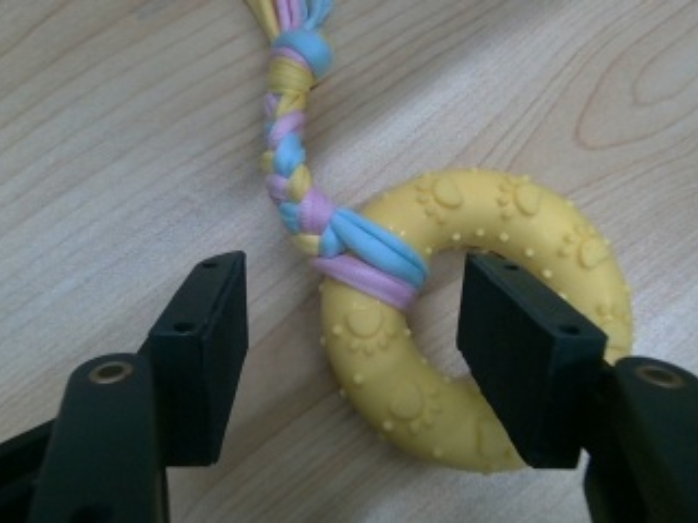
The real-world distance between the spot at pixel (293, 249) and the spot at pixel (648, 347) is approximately 4 inches.
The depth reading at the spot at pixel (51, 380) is 4 inches.
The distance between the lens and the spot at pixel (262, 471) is 4 inches.
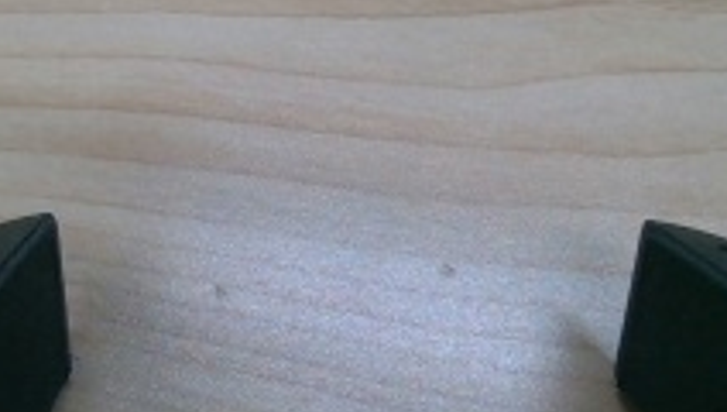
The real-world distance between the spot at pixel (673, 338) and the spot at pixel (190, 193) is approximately 3 inches.
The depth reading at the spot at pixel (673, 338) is 3 inches.
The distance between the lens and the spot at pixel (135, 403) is 4 inches.
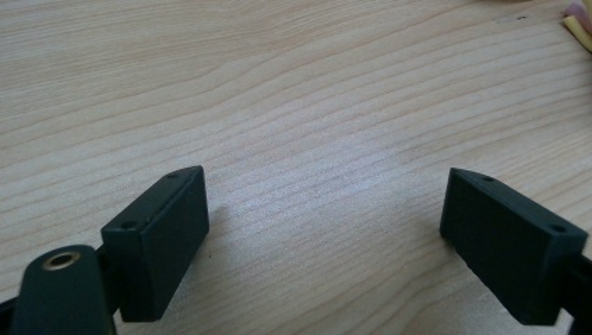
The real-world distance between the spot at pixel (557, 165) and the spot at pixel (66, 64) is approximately 8 inches.
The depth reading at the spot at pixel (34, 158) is 4 inches.
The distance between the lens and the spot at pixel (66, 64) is 5 inches.
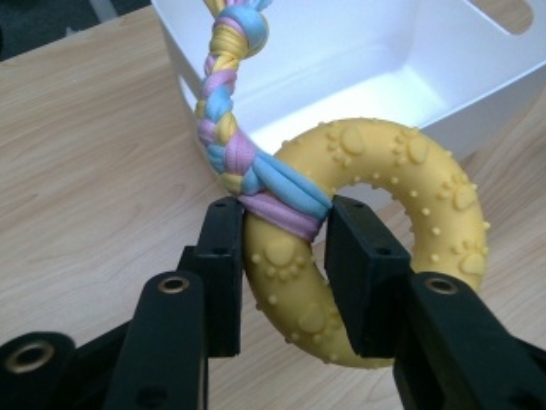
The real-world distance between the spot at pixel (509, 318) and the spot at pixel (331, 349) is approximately 11 inches.
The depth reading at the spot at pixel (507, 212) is 13 inches.
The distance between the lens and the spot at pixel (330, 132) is 3 inches.
